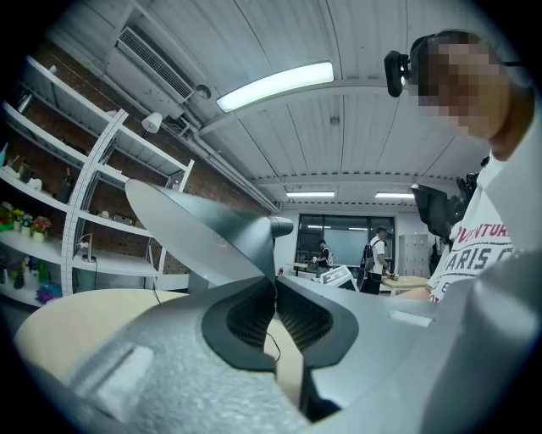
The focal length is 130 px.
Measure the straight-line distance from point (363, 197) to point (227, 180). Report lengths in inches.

Straight line: 149.8 inches.

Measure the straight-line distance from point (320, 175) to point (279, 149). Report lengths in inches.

Straight line: 44.3 inches.

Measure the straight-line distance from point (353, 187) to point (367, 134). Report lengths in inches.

Straight line: 68.9 inches.

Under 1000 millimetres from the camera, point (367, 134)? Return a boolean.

False

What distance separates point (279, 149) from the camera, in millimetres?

Around 2217 millimetres.

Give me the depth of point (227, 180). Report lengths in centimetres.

About 283.4 centimetres from the camera.

